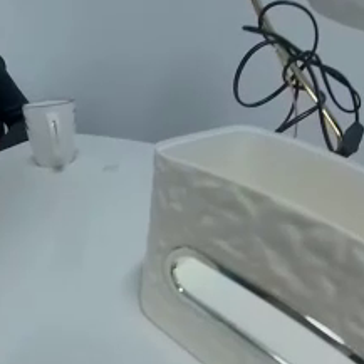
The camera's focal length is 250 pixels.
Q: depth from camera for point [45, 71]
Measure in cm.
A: Around 133.2 cm.
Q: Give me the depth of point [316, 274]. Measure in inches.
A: About 3.2 in from the camera.
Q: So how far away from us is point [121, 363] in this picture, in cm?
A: About 11.8 cm.
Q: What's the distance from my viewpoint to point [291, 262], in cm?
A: About 8.7 cm from the camera.
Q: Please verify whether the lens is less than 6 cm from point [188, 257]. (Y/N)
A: N.
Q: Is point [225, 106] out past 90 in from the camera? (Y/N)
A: N.
